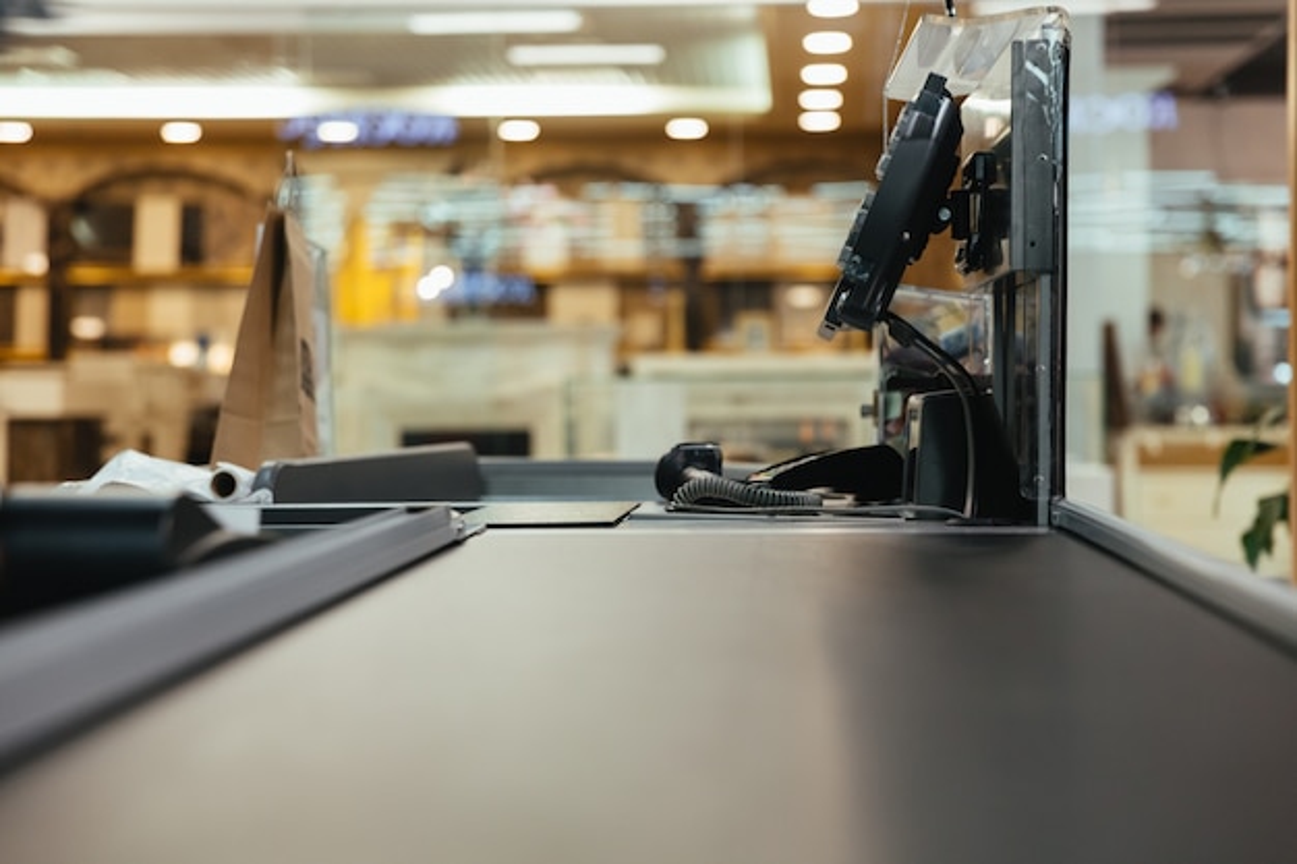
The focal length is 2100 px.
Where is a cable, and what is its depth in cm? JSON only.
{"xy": [825, 510], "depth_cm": 178.0}
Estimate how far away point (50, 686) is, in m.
1.099
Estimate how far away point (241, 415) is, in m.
2.216
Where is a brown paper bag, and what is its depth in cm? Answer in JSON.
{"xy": [274, 355], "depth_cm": 226.1}
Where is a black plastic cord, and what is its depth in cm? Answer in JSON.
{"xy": [740, 494], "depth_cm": 180.3}
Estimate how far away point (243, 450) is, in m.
2.219
